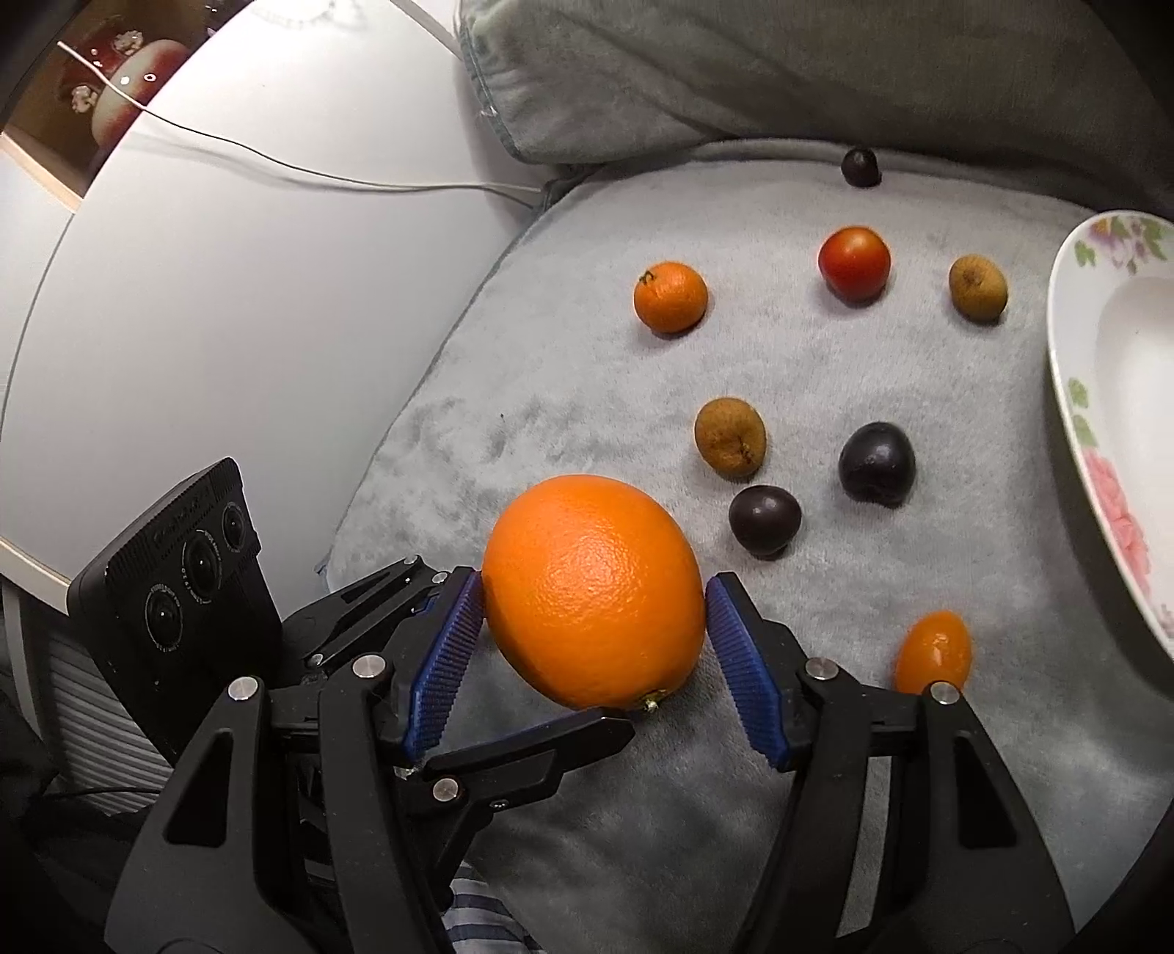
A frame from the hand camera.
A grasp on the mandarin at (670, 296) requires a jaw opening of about 3.6 cm.
